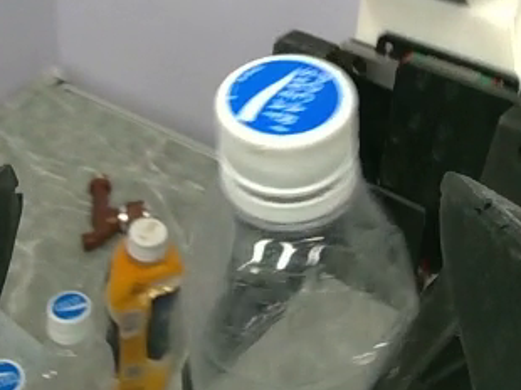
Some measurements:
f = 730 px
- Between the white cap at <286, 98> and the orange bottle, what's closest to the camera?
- the white cap
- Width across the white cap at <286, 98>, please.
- 3.0 cm
